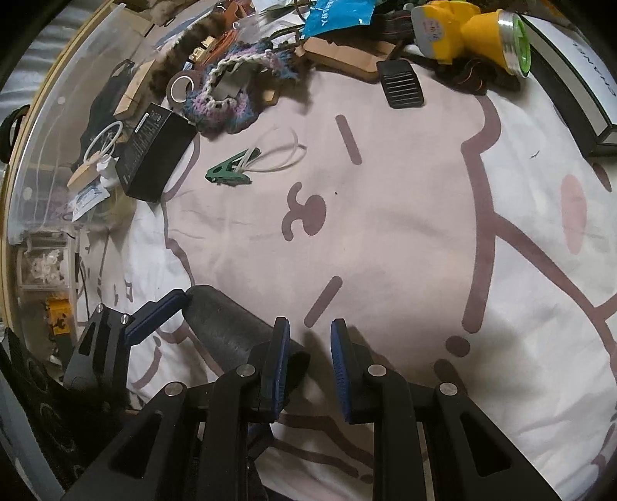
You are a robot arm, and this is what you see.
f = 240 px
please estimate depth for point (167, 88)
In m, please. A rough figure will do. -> Around 0.15 meters.
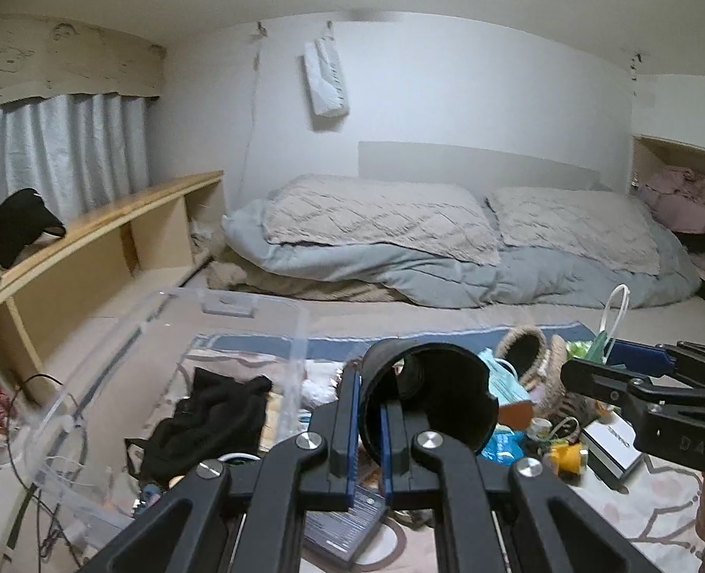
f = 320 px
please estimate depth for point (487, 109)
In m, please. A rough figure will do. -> Around 1.05 meters.
